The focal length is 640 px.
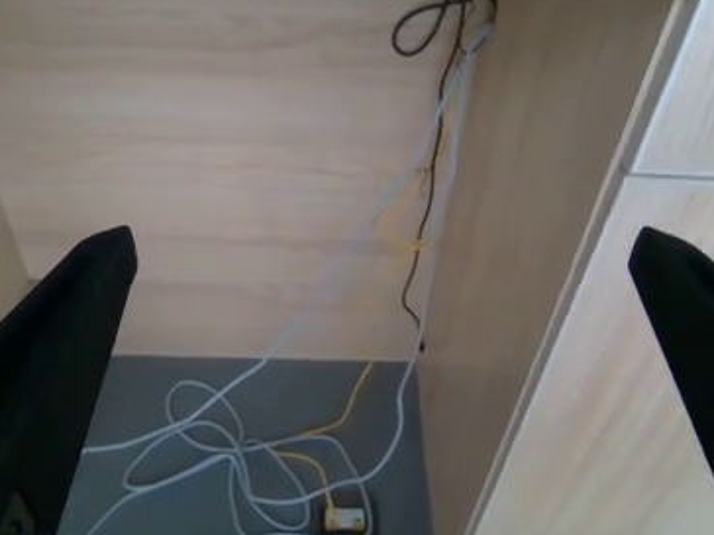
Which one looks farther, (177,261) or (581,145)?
(177,261)

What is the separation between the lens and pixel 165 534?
107.7 cm

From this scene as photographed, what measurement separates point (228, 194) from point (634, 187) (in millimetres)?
712

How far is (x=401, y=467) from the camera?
3.828 feet

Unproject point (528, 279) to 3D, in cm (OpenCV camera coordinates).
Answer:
(17.5, 1.2, 66.9)

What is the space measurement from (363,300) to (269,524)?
0.42 metres

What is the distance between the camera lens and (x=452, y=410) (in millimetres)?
985

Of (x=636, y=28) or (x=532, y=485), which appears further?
(x=532, y=485)

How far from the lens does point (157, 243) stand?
112.2 cm

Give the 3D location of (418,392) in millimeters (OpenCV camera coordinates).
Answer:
(118, 242, 1255)

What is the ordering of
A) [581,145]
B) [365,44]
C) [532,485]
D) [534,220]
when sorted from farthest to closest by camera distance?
[365,44] > [532,485] > [534,220] > [581,145]

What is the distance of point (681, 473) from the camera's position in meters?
0.76

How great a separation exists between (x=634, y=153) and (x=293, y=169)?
643mm

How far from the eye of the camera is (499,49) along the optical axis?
2.604 ft

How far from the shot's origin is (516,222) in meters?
0.71

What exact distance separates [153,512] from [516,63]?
90.9cm

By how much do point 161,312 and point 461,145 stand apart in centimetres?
65.1

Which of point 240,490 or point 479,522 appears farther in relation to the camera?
point 240,490

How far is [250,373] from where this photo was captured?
127.6 centimetres

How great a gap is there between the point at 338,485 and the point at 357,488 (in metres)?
0.06

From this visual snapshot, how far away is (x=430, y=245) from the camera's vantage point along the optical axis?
1113 mm

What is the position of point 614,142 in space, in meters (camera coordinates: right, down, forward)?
(0.191, -0.093, 0.487)

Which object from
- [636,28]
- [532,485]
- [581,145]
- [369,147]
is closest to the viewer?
[636,28]
